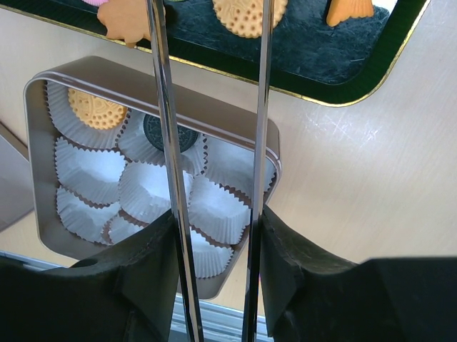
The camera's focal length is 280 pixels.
Query: Report fingertip-to-paper cup at 216,211 range. In centimetres, please. Tell me briefly.
Result: 13.8 cm from the fingertips.
Query: How far is the black tray at 324,64 from the end of the gripper fingers, in centimetres? Tell me briefly.
Result: Something like 13.2 cm.
Query: For alignment with the orange cookie at 102,114, is a rightward move of the end effector required?
Result: no
Query: What distance along the pointing axis separates the jaws from the orange cookie at 102,114, in centimetres? Tell me briefly.
Result: The orange cookie at 102,114 is 10.6 cm ahead.
